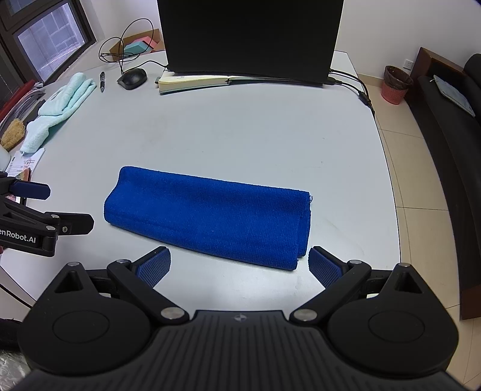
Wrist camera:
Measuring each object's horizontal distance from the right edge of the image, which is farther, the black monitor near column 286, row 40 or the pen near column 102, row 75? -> The pen
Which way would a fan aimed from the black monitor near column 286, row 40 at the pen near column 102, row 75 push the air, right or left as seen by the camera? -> Left
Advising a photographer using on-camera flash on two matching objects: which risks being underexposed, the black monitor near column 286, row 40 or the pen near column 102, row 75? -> The pen
